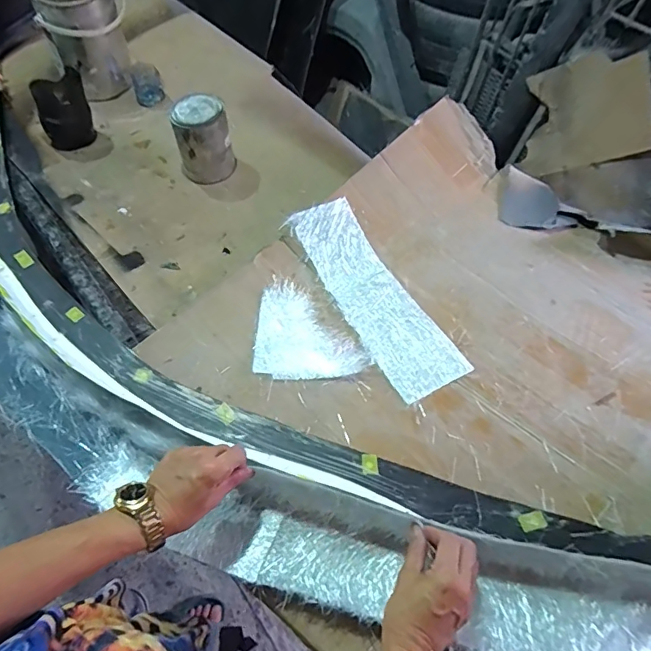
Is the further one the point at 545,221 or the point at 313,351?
the point at 545,221

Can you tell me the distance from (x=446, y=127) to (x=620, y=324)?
0.459 metres

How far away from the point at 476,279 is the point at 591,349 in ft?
0.671

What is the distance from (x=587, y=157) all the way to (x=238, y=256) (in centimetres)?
117.3

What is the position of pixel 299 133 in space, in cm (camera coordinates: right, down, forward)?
(-5.9, -40.8, 106.0)

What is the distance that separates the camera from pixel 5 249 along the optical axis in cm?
76.3

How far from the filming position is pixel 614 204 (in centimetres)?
157.9

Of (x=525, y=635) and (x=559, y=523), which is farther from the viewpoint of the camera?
(x=559, y=523)

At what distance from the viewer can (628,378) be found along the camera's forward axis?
0.748 m

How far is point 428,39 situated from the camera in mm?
1875

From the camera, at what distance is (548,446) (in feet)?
2.229

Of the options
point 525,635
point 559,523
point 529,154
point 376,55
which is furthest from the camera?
point 376,55

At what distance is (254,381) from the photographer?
71.7 centimetres

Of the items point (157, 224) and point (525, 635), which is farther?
point (157, 224)

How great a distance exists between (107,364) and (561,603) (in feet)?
2.043

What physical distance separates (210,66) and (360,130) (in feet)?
3.070

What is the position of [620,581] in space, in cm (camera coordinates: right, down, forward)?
(30.1, 26.4, 51.7)

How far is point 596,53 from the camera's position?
143.0cm

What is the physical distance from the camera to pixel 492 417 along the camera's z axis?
0.704 m

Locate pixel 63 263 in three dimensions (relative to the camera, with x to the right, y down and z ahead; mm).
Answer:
(-472, -110, 844)

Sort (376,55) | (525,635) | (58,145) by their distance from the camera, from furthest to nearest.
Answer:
(376,55)
(58,145)
(525,635)

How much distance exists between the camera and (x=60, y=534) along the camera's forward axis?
0.415m

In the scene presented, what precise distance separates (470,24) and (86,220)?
1.619 m
